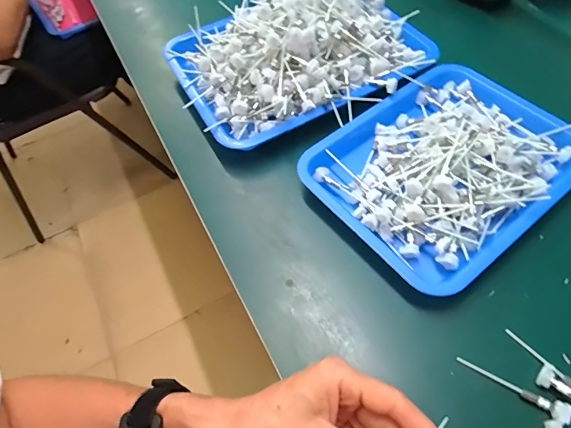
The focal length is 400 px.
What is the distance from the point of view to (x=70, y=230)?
4.910 feet

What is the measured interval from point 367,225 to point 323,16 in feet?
1.016

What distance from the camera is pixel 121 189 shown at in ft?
5.128

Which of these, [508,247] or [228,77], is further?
[228,77]

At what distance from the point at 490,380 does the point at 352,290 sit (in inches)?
5.59

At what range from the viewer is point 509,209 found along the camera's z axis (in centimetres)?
41.2

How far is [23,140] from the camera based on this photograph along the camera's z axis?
1.674 m

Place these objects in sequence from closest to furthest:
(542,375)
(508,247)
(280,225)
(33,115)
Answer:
(542,375), (508,247), (280,225), (33,115)

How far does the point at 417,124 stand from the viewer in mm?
475

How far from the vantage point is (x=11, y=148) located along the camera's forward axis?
5.571 feet

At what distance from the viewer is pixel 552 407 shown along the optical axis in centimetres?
31.1

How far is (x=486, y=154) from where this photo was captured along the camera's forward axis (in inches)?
16.89

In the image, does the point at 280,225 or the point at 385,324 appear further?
the point at 280,225

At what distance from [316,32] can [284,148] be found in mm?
157

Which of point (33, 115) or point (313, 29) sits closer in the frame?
point (313, 29)

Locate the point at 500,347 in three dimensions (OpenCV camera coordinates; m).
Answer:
(0.194, 0.120, 0.348)

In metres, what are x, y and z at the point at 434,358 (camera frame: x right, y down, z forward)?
(0.134, 0.130, 0.347)

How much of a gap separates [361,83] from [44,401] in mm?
474

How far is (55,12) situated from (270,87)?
105.8 centimetres

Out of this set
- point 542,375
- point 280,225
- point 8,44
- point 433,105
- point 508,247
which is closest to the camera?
point 542,375

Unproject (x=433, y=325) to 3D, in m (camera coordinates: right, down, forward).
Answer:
(0.136, 0.103, 0.357)

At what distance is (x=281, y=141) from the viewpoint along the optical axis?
1.751ft

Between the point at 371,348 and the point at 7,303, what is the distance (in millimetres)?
1600
